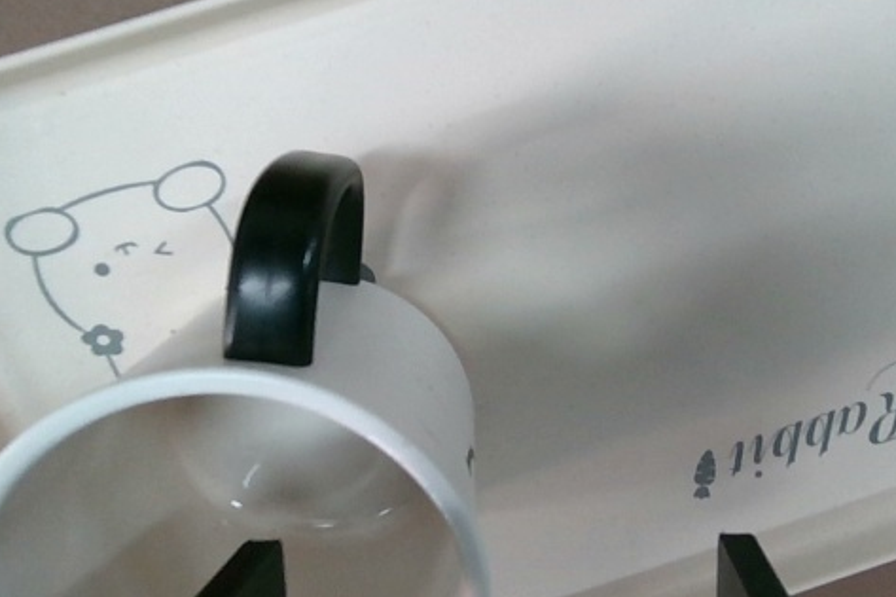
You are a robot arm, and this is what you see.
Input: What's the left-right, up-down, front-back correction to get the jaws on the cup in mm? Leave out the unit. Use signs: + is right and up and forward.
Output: [-89, 9, -2]
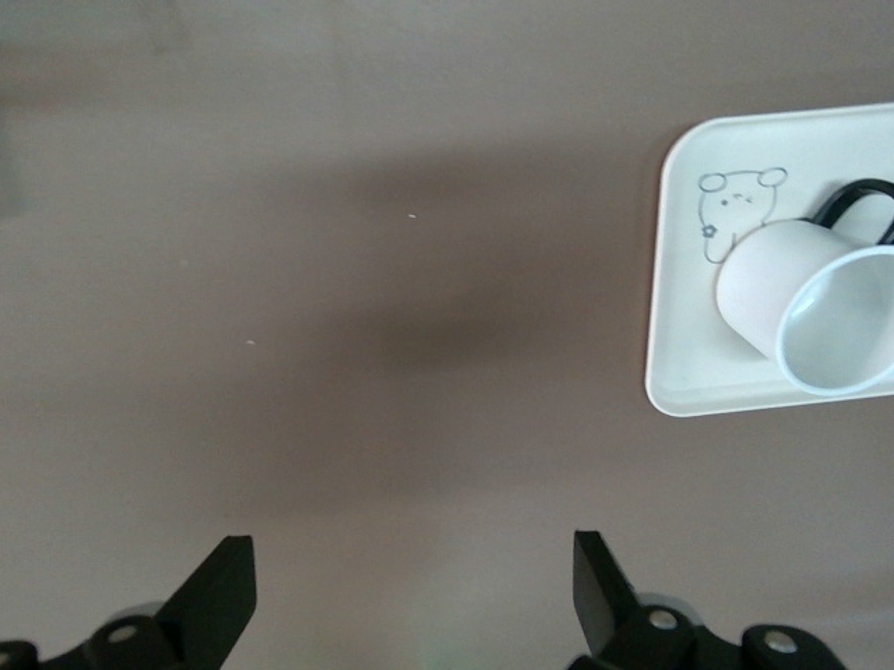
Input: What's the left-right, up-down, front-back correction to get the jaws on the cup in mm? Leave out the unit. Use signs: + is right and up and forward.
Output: [278, 61, 228]
